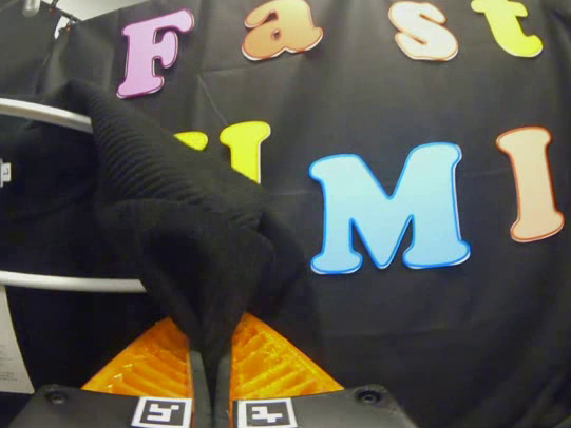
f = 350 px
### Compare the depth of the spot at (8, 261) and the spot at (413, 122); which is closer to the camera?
The spot at (8, 261)

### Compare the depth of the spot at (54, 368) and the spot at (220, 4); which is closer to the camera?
The spot at (54, 368)

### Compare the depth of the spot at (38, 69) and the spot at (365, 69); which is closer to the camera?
The spot at (365, 69)

